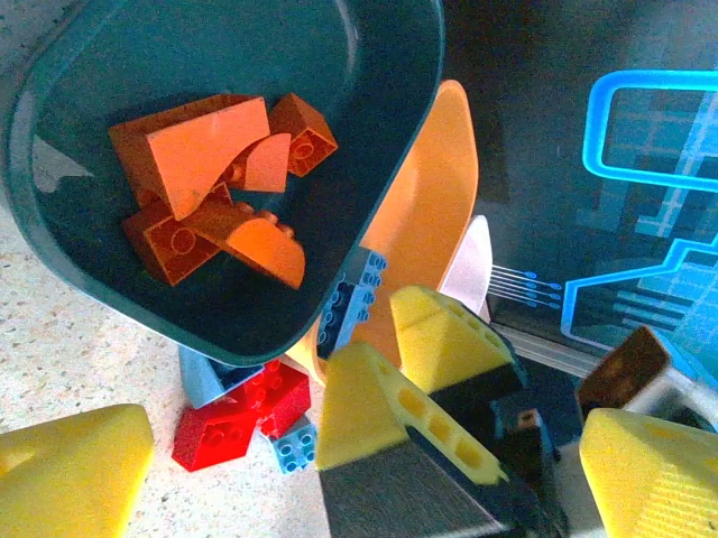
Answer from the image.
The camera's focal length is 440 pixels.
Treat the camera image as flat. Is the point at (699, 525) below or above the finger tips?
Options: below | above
below
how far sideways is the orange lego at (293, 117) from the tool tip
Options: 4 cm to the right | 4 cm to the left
4 cm to the left
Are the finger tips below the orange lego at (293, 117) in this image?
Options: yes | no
yes
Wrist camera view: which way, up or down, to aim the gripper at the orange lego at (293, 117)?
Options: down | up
up
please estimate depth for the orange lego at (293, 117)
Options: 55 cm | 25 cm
25 cm
